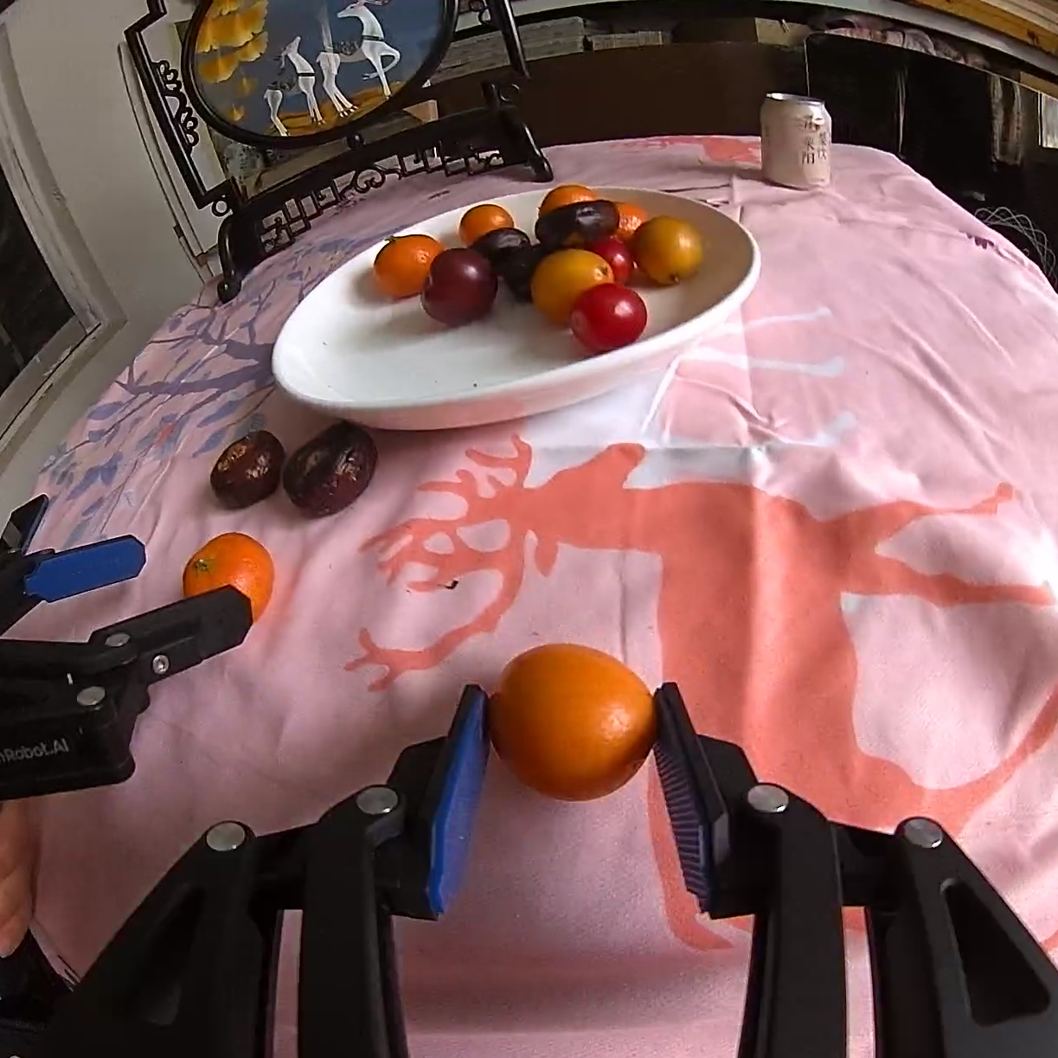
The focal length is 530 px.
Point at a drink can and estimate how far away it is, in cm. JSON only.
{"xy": [810, 157], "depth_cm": 32.5}
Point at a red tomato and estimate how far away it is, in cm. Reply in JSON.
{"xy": [608, 317], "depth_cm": 19.7}
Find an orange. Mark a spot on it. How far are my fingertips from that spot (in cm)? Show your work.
Where the fingertips would meet: at (579, 711), depth ≈ 12.9 cm
Orange: at (570, 716), depth ≈ 10.4 cm
Ahead = object depth - fingertip depth = 10.4 - 12.9 = -2.5 cm
Right of the fingertips ≈ -0.2 cm
Down from the fingertips ≈ -0.6 cm
Straight-line distance = √(ahead² + right² + down²) = √((-2.5)² + (-0.2)² + (-0.6)²) = 2.6 cm
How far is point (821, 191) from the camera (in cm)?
34.2
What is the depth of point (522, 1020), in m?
0.09
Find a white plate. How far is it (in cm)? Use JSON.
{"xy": [363, 357], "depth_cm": 25.5}
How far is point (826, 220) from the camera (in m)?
0.28
